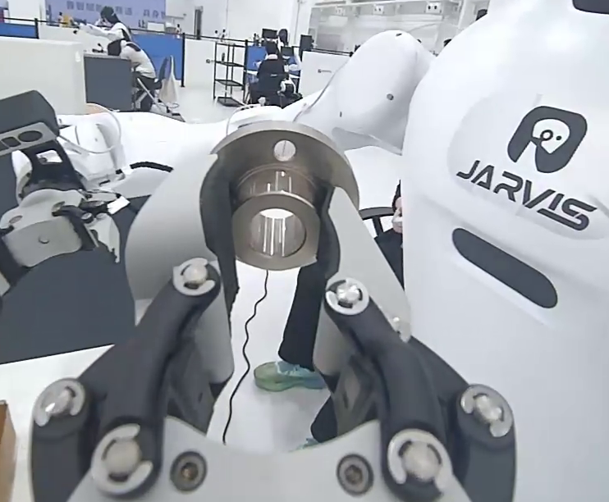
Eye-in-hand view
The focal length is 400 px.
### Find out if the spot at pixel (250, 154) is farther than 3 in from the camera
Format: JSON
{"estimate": true}

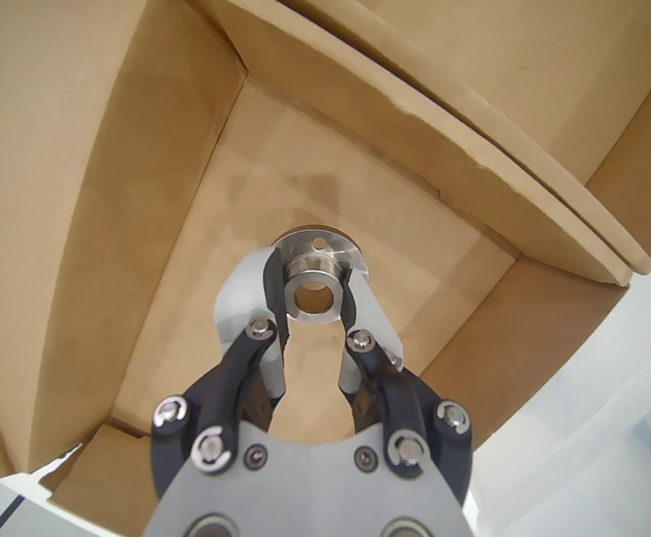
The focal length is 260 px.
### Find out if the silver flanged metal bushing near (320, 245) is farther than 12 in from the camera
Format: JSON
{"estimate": false}

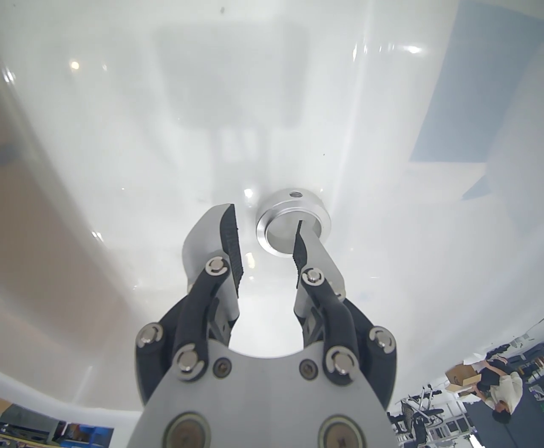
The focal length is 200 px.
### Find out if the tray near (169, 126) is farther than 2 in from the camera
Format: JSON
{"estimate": true}

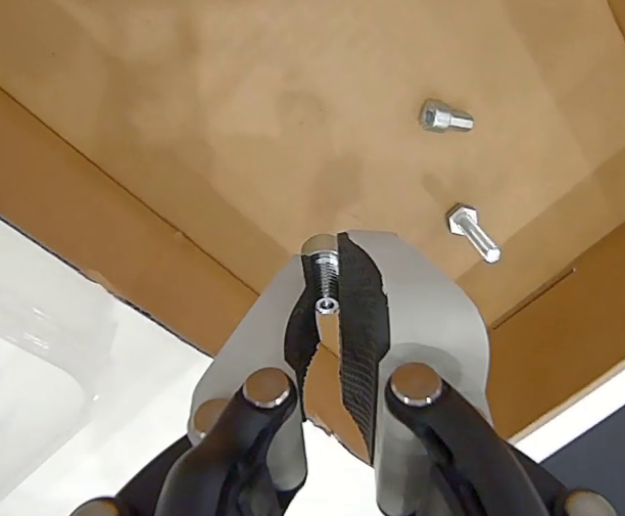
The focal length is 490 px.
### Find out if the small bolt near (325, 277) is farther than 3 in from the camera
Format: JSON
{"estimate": true}

